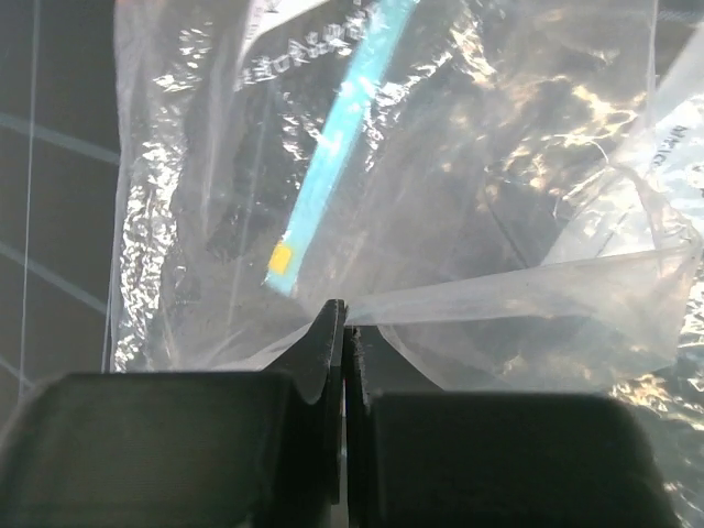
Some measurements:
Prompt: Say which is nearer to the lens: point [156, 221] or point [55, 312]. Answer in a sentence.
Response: Point [156, 221] is in front.

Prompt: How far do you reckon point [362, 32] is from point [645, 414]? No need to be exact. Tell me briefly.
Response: 0.19 meters

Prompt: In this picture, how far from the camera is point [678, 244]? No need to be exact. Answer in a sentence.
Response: It's roughly 0.14 meters from the lens.

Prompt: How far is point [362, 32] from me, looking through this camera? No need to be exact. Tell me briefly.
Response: Looks like 0.18 meters.

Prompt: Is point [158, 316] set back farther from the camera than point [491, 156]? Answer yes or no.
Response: yes

